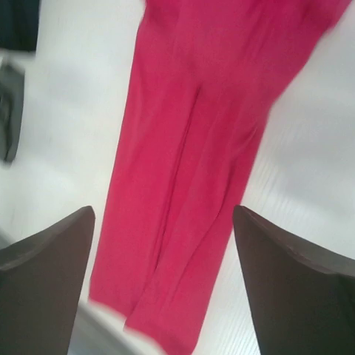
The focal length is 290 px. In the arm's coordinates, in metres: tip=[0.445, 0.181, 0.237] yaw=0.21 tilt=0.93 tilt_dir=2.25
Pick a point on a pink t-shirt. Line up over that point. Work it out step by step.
Pink t-shirt: pixel (200, 148)
Where the gripper would land: (262, 182)
Error right in the image ≈ -0.073 m
Error up in the image ≈ 0.040 m
Image right, in the arm's axes = (cos(yaw), sin(yaw)) = (cos(0.21), sin(0.21)) = (0.978, 0.208)
Image up, in the arm's axes = (-sin(yaw), cos(yaw)) = (-0.208, 0.978)
Move = error right * image right + error up * image up = -0.073 * (0.978, 0.208) + 0.040 * (-0.208, 0.978) = (-0.080, 0.024) m
Goal = tip + move = (0.445, 0.181) + (-0.080, 0.024) = (0.365, 0.205) m
Length of the move = sqrt((-0.080)^2 + 0.024^2) = 0.084 m
Lined up before moving (within 0.02 m)? 0.084 >= 0.02, so no
